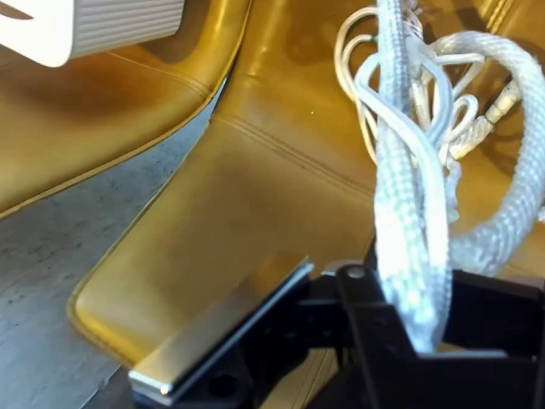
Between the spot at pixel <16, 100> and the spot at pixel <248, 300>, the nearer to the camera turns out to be the spot at pixel <248, 300>.
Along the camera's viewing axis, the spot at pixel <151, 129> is forty-two centimetres out.
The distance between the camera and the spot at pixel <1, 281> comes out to fifty-two centimetres.
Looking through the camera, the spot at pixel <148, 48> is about forty-nine centimetres away.
